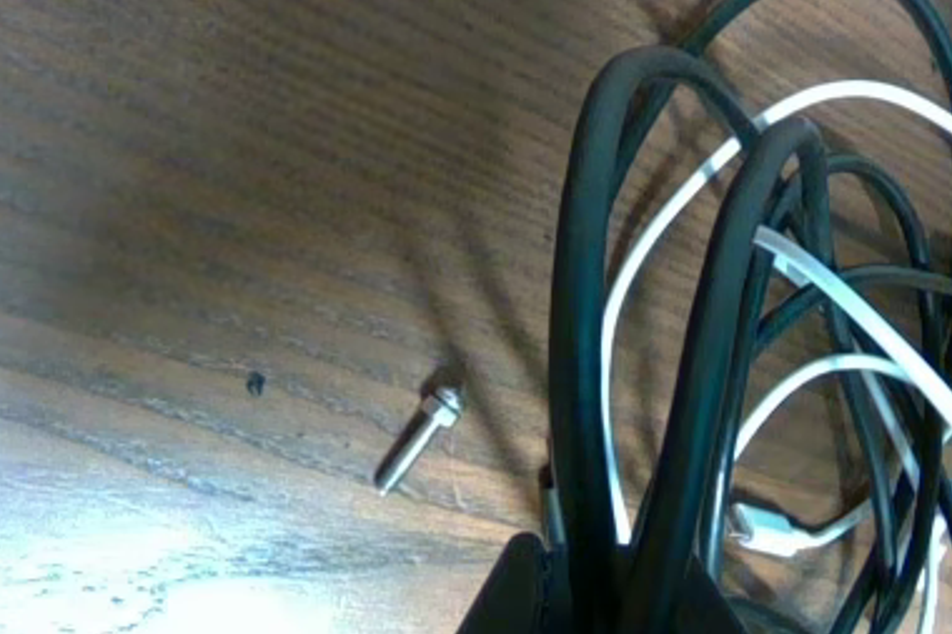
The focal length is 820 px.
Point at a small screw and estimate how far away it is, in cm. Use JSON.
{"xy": [442, 404], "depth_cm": 14.9}
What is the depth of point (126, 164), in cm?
12.5
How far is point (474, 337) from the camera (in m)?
0.156
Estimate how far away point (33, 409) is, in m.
0.123
